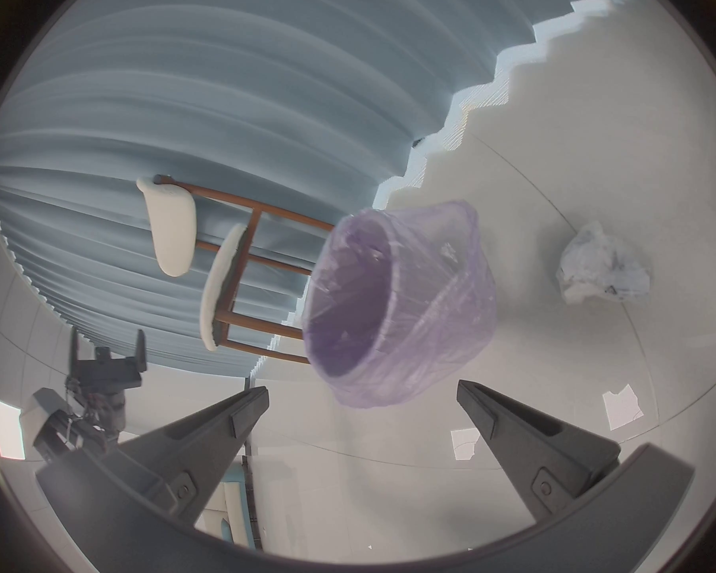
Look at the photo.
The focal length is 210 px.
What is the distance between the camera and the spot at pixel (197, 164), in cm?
About 48.6 centimeters.
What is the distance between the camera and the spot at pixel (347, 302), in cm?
About 32.9 centimeters.
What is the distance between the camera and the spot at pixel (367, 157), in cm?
About 52.0 centimeters.
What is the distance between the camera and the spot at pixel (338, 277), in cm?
About 31.7 centimeters.
